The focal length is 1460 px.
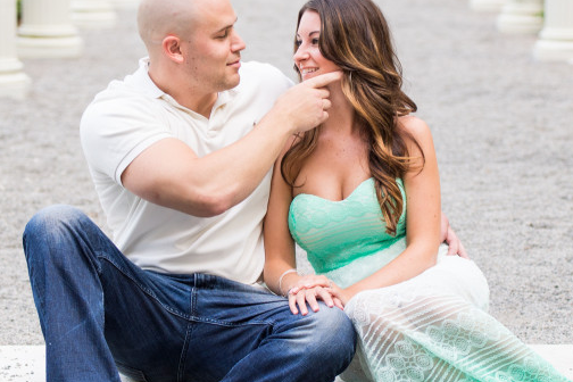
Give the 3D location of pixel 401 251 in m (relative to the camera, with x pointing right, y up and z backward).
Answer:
(0.38, -0.20, -4.77)

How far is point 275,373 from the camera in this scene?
440 cm

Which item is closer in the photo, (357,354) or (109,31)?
(357,354)

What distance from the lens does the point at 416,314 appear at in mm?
4391

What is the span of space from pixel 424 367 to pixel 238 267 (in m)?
0.75

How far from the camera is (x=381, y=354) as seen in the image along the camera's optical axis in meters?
4.45

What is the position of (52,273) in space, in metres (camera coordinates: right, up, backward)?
(-0.68, -0.24, -4.32)

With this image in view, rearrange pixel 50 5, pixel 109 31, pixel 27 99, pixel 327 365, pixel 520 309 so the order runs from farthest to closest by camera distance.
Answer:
pixel 109 31 > pixel 50 5 > pixel 27 99 > pixel 520 309 > pixel 327 365

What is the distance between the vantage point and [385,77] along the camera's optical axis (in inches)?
185

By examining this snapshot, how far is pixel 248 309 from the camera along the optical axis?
181 inches

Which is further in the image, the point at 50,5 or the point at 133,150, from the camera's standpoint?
the point at 50,5

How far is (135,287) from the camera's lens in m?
4.55

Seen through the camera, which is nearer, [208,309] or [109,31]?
[208,309]

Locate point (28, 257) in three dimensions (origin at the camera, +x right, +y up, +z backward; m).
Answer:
(-0.76, -0.20, -4.40)

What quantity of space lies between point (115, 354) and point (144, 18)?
42.8 inches

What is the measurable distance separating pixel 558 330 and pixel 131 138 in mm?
2287

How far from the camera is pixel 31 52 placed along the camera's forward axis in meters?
15.5

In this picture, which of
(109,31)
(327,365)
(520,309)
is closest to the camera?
(327,365)

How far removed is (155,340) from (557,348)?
4.94ft

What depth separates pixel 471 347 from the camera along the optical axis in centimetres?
438

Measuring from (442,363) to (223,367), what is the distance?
72cm

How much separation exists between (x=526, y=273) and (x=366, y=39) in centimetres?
261

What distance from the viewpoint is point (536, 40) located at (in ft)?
58.9
